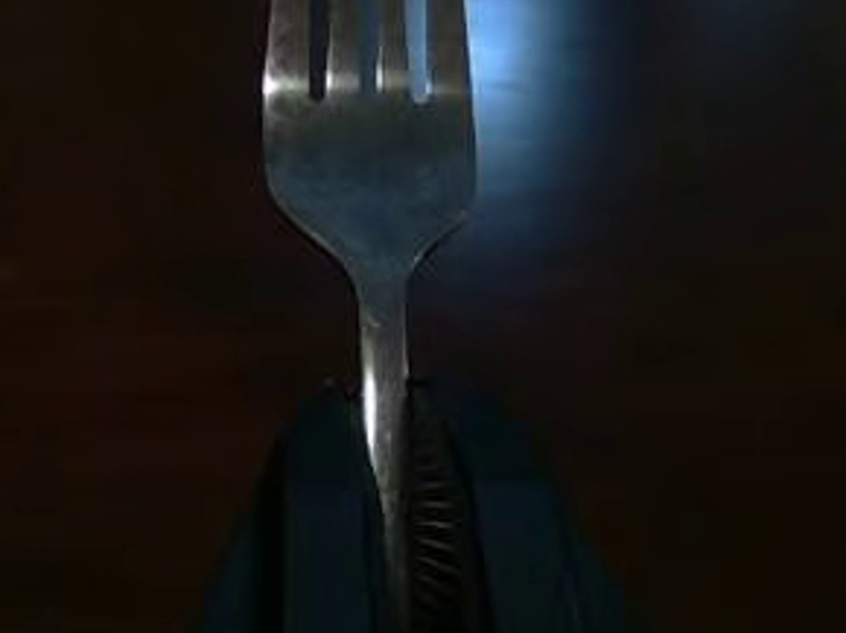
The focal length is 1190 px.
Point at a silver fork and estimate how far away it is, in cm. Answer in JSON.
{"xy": [371, 164], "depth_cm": 12.7}
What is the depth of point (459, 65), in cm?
13.4
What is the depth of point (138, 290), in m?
0.210
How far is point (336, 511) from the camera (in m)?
0.087
